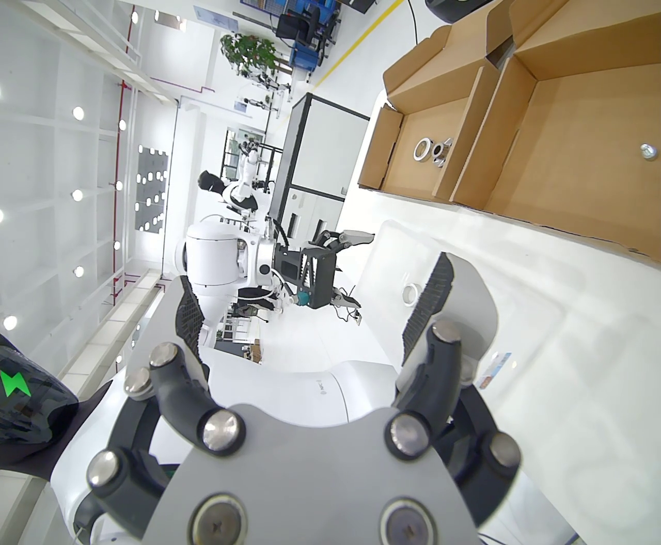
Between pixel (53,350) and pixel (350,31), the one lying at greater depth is pixel (53,350).
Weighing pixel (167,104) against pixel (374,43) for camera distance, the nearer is pixel (374,43).
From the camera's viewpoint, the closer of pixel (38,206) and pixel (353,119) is pixel (353,119).
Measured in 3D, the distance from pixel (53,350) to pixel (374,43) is 6.64 meters.
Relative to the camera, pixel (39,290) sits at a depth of 3.71 meters.
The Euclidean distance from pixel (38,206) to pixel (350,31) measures 5.06 meters.
